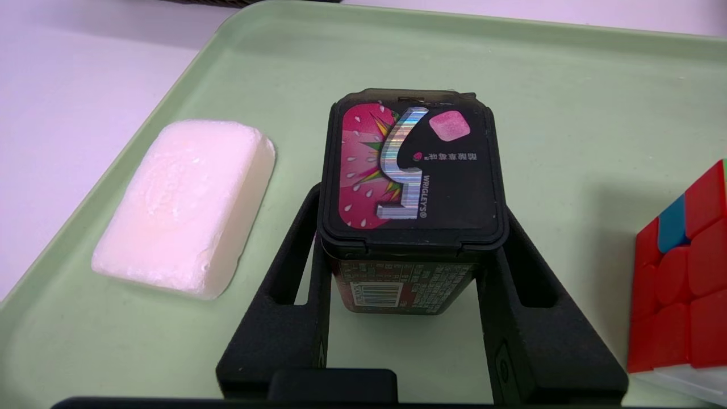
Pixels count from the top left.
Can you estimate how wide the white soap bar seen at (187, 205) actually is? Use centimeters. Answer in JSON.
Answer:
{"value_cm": 6.3}
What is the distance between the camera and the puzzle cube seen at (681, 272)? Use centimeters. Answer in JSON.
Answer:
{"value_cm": 10.8}
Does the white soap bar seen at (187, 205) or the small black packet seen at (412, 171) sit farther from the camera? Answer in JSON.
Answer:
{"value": "white soap bar"}
